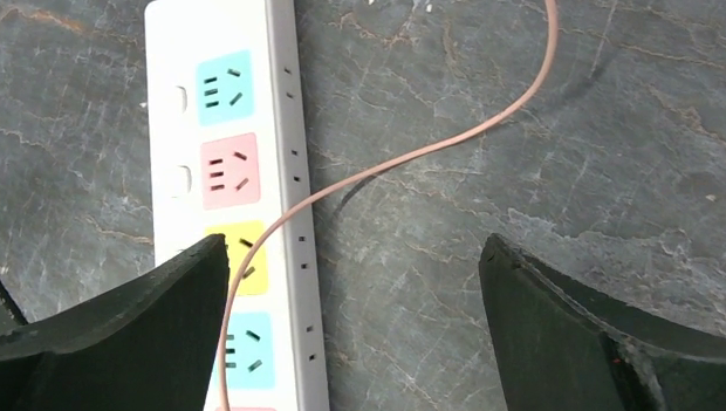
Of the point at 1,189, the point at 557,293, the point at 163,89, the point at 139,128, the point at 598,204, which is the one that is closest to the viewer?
the point at 557,293

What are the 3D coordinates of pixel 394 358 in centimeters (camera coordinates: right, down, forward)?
(1.4, 7.1, 23.9)

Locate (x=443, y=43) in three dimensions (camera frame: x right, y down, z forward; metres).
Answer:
(0.038, -0.077, 0.240)

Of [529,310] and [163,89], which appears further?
[163,89]

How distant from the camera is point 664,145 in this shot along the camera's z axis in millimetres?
204

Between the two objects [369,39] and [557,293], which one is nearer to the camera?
[557,293]

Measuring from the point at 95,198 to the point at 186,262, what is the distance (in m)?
0.23

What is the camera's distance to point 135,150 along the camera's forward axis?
303 millimetres

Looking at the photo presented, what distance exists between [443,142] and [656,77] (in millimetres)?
92

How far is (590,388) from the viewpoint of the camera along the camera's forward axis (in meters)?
0.08

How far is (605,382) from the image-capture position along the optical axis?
0.246 ft

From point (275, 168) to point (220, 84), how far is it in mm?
53

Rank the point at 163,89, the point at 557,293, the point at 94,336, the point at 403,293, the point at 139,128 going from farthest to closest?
the point at 139,128
the point at 163,89
the point at 403,293
the point at 557,293
the point at 94,336

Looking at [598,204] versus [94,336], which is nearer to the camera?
[94,336]

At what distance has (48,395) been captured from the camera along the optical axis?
0.208 ft

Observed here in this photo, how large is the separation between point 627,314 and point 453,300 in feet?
0.47

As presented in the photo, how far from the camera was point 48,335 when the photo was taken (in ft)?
0.25

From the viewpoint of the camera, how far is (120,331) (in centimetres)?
8.2

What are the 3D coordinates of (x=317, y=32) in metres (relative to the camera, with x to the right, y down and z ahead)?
(-0.024, -0.092, 0.264)

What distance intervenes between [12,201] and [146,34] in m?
0.17

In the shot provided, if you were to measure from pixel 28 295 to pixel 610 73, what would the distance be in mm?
361

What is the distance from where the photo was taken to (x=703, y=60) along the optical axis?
0.20 m

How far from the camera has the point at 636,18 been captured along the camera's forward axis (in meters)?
0.21
